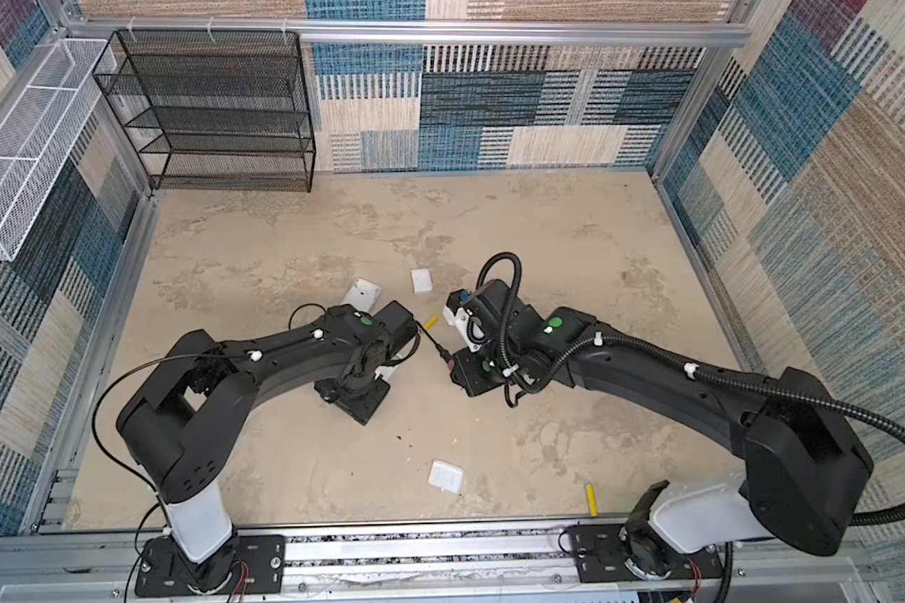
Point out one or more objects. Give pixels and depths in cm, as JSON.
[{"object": "black mesh shelf rack", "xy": [205, 111], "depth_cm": 112.5}]
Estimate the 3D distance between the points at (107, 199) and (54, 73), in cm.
30.5
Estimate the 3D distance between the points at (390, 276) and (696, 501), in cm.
60.8
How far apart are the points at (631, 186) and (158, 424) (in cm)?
109.9
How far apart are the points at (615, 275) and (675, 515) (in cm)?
52.1
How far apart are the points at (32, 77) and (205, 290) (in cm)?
46.1
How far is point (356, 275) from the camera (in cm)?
105.5
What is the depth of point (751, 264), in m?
0.975
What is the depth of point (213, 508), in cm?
59.5
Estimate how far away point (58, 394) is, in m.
0.931
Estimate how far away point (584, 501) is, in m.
0.802
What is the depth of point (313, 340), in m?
0.589
